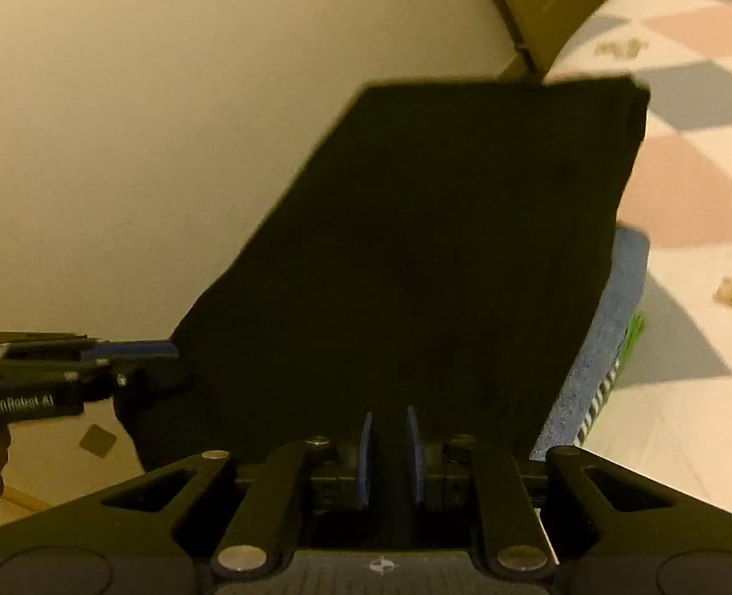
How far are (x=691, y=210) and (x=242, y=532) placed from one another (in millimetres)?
413

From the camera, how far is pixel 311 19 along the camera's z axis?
1176 mm

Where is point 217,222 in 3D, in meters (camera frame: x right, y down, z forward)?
(-0.399, -0.203, 1.221)

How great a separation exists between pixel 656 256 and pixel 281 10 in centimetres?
118.3

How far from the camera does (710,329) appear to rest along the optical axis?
27.5cm

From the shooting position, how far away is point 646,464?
9.76 inches

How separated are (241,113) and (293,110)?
0.157m

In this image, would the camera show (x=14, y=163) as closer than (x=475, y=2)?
Yes

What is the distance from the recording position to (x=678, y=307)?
0.300 meters

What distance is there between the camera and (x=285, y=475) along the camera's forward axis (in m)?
0.083

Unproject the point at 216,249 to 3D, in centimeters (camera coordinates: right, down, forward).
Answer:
(-40.7, -13.2, 124.2)

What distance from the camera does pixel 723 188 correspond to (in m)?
0.318

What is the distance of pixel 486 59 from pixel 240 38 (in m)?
0.980

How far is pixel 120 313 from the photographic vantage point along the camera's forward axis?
3.682ft

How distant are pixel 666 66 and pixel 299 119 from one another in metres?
1.029

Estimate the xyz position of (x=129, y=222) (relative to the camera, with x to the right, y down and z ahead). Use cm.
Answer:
(-59.2, -18.9, 107.1)

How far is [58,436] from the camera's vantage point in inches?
42.31

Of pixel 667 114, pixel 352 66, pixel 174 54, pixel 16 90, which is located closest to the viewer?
pixel 667 114

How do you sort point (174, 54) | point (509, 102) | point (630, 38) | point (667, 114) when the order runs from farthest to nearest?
point (174, 54) → point (630, 38) → point (667, 114) → point (509, 102)

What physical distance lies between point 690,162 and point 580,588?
43.7cm

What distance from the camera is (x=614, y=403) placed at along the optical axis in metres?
0.287

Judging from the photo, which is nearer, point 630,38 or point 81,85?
point 630,38

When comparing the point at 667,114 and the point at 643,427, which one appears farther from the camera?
the point at 667,114
